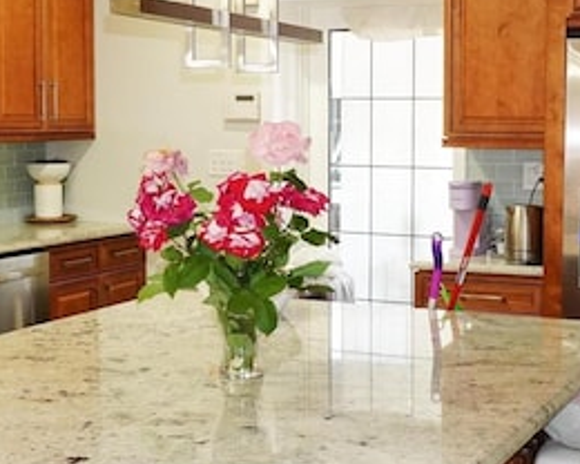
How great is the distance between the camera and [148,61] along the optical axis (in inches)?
228

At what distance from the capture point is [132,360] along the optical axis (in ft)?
8.77

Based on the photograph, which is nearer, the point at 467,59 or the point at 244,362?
the point at 244,362

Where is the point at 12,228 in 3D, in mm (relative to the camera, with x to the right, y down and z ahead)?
(-1375, -18, 5778)

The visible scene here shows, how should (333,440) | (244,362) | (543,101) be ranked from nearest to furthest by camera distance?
(333,440) < (244,362) < (543,101)

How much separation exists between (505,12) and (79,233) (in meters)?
2.23

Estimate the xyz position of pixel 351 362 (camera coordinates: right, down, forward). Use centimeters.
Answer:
(14, 30, 265)

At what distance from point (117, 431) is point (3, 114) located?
3578 millimetres

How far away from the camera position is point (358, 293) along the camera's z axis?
18.2 ft

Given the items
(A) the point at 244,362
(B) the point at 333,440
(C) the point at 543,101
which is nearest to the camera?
(B) the point at 333,440

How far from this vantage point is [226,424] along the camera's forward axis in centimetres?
212

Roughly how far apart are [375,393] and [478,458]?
48 cm

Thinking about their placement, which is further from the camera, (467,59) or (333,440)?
(467,59)

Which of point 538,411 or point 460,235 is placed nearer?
point 538,411

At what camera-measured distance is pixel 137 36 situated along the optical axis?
5815 millimetres

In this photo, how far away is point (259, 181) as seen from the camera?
2.28 meters

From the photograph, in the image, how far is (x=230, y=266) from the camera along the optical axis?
2.34 metres

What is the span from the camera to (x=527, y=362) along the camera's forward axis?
2622mm

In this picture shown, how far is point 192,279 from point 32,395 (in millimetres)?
401

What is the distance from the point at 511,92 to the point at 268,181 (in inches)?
98.3

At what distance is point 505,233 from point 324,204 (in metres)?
2.55

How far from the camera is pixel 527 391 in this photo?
2.35 meters

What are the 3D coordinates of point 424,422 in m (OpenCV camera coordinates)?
(0.25, 0.35, 2.11)
